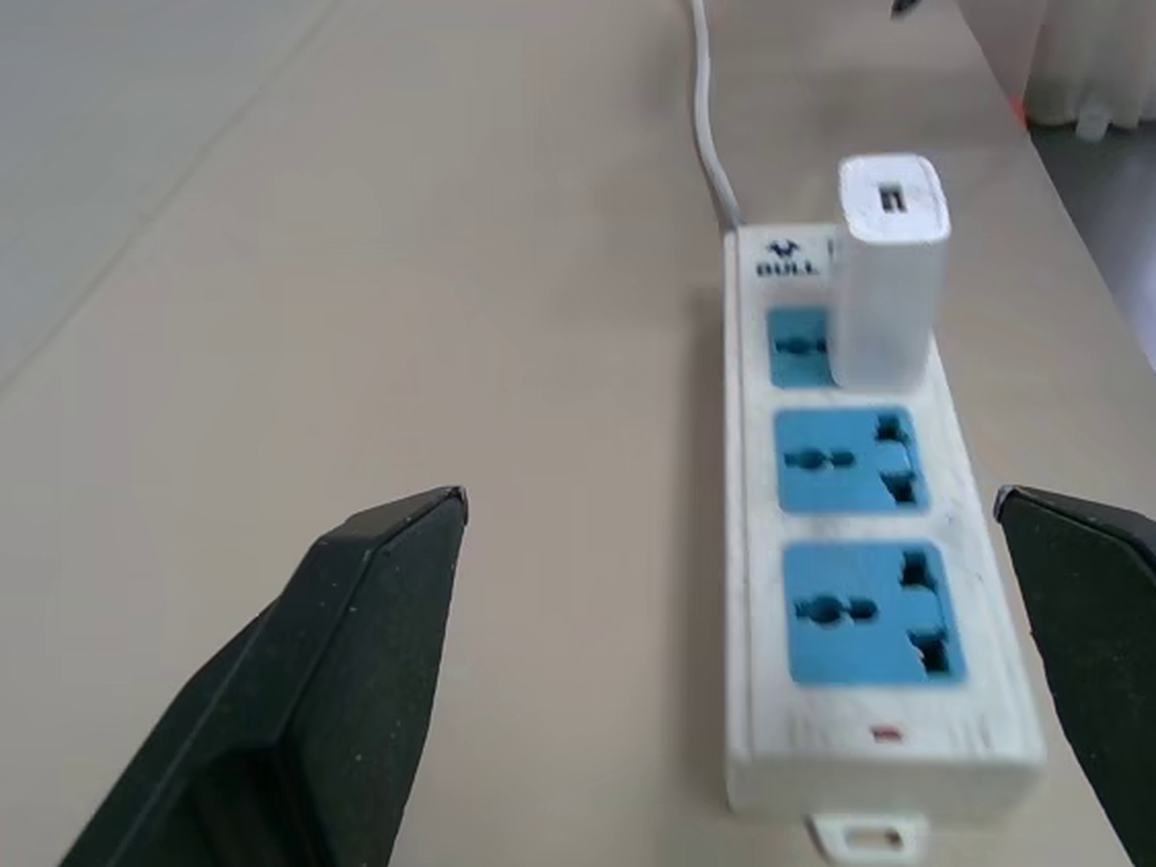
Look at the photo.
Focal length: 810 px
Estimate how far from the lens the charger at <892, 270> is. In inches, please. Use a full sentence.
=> The charger at <892, 270> is at a depth of 7 inches.
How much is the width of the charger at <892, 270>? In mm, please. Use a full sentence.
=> A gripper closing on the charger at <892, 270> needs an opening of about 25 millimetres.
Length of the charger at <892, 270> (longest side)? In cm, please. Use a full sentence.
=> In real life, the charger at <892, 270> is about 6 centimetres long.
